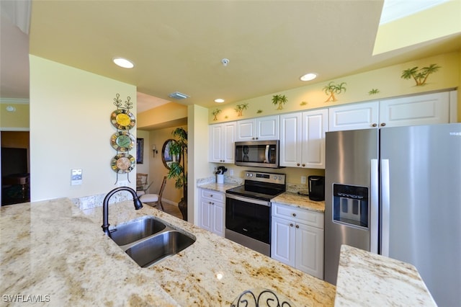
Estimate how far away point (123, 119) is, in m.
2.084
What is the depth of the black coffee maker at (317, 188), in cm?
213.5
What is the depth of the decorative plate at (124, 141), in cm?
208.2
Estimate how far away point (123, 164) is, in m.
2.080
